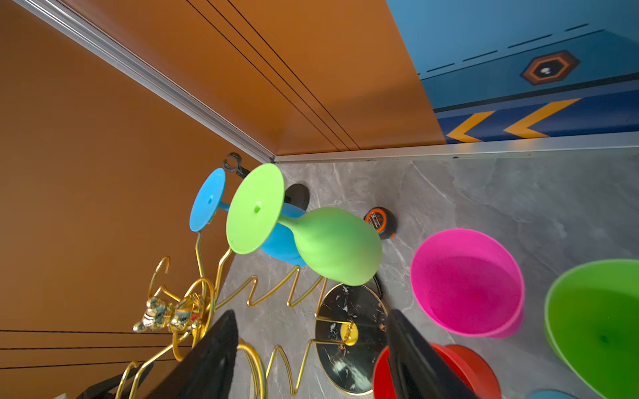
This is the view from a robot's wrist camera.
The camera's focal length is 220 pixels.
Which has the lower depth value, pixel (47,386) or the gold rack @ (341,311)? The gold rack @ (341,311) is nearer.
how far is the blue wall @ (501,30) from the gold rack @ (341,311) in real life I get 43.2cm.
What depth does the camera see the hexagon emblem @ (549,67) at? I'd estimate 26.2cm.
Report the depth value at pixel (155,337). 67.3cm, roughly.
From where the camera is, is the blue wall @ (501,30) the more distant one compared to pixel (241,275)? no
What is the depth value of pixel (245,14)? 34.9cm or so.
